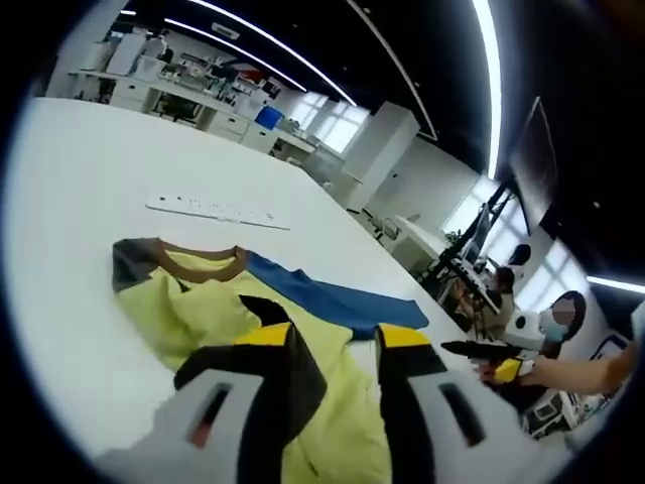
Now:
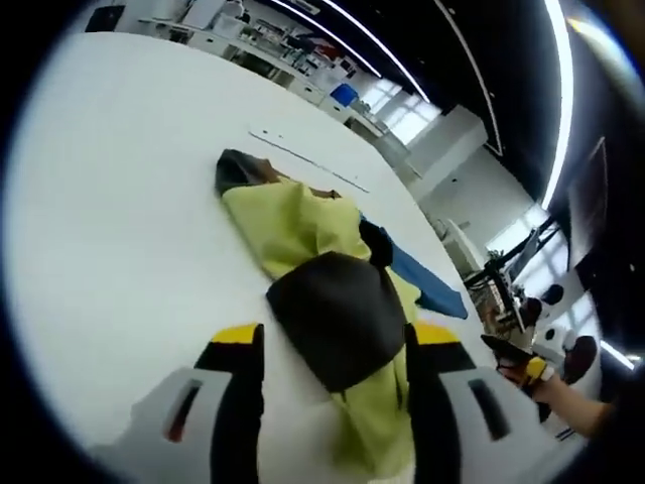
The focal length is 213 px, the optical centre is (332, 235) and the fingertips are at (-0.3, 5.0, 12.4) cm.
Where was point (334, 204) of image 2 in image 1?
[202, 295]
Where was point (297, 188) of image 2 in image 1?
[164, 286]
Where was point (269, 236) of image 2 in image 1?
[157, 333]
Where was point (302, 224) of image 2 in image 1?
[180, 320]
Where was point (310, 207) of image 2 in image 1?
[179, 305]
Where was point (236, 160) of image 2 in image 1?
[122, 256]
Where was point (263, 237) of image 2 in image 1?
[154, 334]
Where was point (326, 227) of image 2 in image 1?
[195, 324]
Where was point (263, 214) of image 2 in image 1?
[146, 314]
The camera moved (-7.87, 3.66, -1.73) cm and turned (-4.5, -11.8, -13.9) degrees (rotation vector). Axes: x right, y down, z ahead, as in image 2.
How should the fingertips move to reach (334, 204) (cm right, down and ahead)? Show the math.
In image 1: (202, 295)
Lens distortion: too large to triangulate
Depth by eye ≈ 17.1 cm
Right of the camera = (x - centre x) * depth / focal length = (334 - 332) * 17.1 / 213 = 0.2 cm
Down from the camera = (y - centre y) * depth / focal length = (204 - 235) * 17.1 / 213 = -2.5 cm
Offset = (right, down, depth) - fingertips = (0.2, -2.5, 17.1) - (-0.3, 5.0, 12.4) = (0.5, -7.5, 4.7) cm
Would the fingertips close on that exact spot? no
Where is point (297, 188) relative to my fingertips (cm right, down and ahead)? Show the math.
In image 1: (164, 286)
Lens distortion: too large to triangulate
Depth by eye ≈ 16.7 cm
Right of the camera ≈ -2.8 cm
Down from the camera ≈ -3.9 cm
Offset = (right, down, depth) - fingertips = (-2.8, -3.9, 16.7) - (-0.3, 5.0, 12.4) = (-2.5, -8.9, 4.3) cm
Would the fingertips close on that exact spot? no
